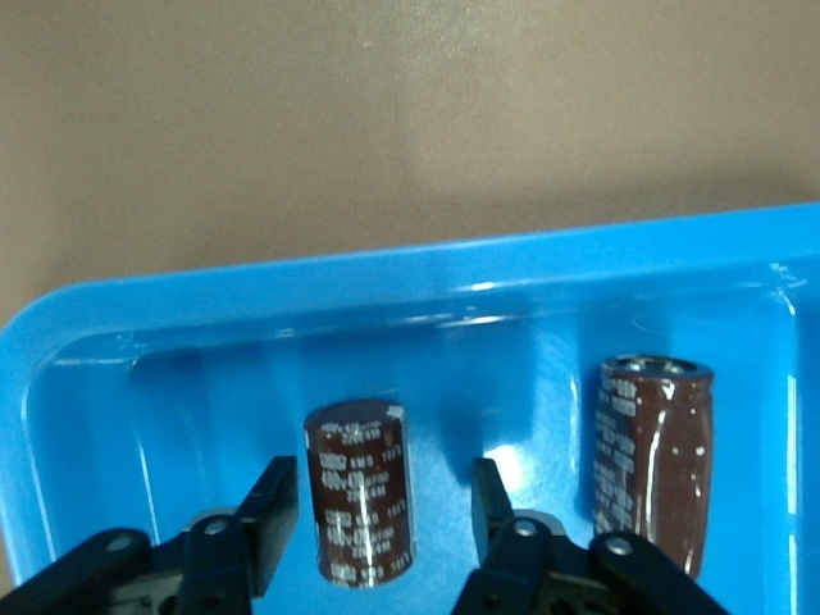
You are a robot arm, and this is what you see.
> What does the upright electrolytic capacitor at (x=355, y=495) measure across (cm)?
The upright electrolytic capacitor at (x=355, y=495): about 2.5 centimetres.
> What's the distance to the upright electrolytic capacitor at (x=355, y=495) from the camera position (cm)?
Maybe 12.5 centimetres.
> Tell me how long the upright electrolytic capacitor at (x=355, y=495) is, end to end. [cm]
around 5.0 centimetres
